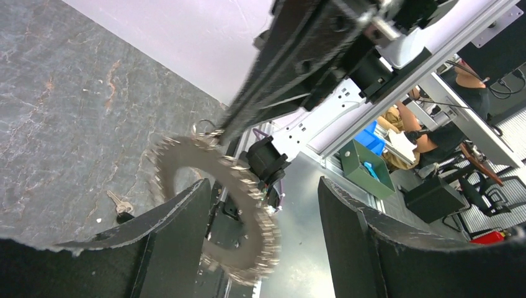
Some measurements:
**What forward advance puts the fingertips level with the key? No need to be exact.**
13cm

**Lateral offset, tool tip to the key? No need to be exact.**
24cm left

